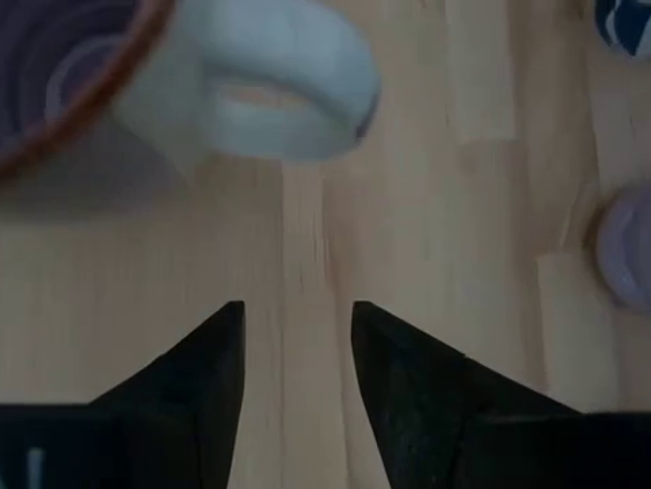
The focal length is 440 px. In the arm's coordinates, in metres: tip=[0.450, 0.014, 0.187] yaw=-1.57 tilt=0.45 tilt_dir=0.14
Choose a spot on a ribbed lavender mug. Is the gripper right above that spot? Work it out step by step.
Ribbed lavender mug: at (647, 237)
Spot straight below the gripper: (300, 304)
Offset right in the picture ≈ 0.191 m
Offset up in the picture ≈ 0.038 m
Picture right, in the arm's axes = (cos(yaw), sin(yaw)) = (cos(-1.57), sin(-1.57)) = (0.001, -1.000)
Picture up, in the arm's axes = (-sin(yaw), cos(yaw)) = (1.000, 0.001)
Move = offset right × picture right + offset up × picture up = 0.191 × (0.001, -1.000) + 0.038 × (1.000, 0.001) = (0.038, -0.191) m
Goal = tip + move = (0.450, 0.014) + (0.038, -0.191) = (0.488, -0.177) m
Length of the move = √(0.038² + (-0.191)²) = 0.195 m
Lined up (within 0.02 m)? 0.195 ≥ 0.02, so no
